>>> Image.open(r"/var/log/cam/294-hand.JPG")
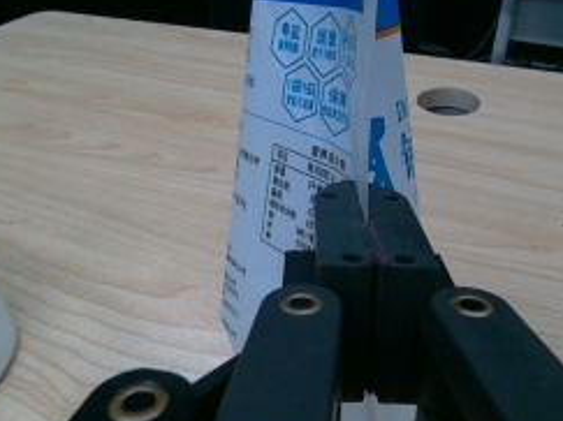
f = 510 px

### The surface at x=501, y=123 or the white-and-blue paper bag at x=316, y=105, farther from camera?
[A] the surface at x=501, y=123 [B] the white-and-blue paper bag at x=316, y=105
[A] the surface at x=501, y=123

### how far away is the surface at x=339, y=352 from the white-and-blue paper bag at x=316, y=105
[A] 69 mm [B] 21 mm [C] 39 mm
[A] 69 mm

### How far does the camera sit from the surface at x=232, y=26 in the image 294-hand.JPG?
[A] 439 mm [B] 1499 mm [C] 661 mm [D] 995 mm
[B] 1499 mm

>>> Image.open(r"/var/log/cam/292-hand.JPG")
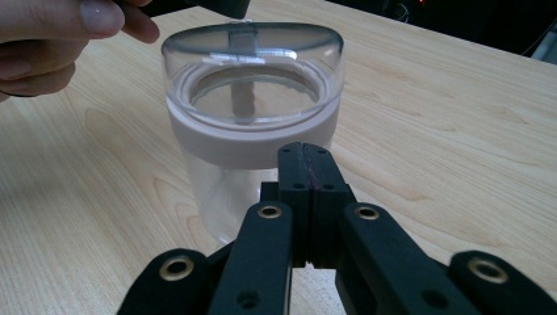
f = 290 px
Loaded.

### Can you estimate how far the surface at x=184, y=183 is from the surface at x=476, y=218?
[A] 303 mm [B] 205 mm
[B] 205 mm

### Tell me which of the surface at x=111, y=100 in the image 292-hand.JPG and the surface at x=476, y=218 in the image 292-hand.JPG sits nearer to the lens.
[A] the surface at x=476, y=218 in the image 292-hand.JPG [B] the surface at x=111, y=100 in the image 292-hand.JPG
[A] the surface at x=476, y=218 in the image 292-hand.JPG

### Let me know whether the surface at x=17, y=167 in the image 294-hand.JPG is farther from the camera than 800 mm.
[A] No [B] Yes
[A] No

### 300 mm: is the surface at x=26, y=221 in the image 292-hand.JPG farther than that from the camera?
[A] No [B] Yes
[A] No

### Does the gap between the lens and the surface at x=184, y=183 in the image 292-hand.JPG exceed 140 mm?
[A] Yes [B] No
[A] Yes

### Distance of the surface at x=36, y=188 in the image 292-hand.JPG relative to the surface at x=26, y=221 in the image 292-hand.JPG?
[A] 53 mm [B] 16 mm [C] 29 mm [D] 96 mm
[C] 29 mm

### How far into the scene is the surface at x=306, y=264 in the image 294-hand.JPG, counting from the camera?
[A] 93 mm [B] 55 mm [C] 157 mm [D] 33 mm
[A] 93 mm

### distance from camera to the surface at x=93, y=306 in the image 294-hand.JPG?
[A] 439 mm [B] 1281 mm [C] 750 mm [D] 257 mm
[D] 257 mm

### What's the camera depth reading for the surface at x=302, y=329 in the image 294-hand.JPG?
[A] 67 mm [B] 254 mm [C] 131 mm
[A] 67 mm

